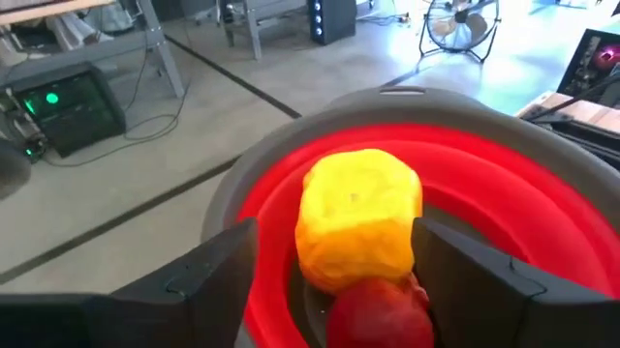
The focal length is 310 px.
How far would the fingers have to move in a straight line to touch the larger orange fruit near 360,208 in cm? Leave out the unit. 3.9
